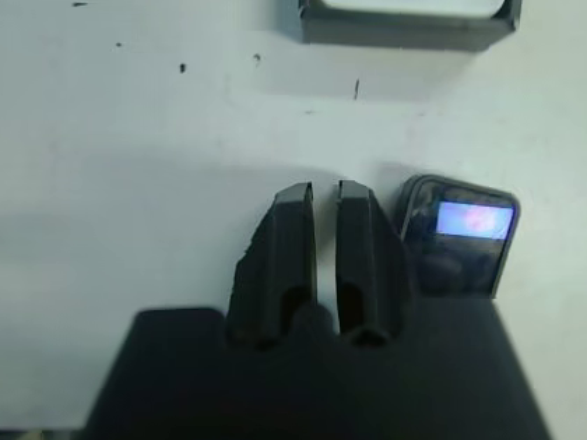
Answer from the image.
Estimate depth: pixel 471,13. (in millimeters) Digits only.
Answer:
86
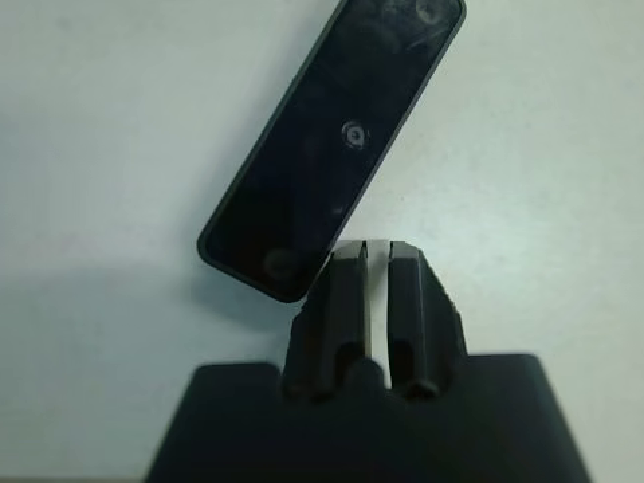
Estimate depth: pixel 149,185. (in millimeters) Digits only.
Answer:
108
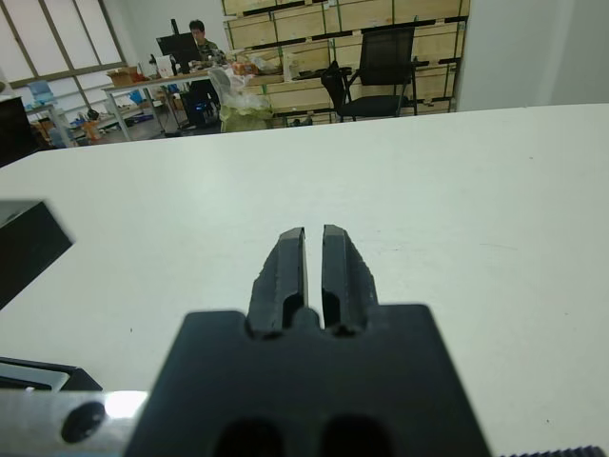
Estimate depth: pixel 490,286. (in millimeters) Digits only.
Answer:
178
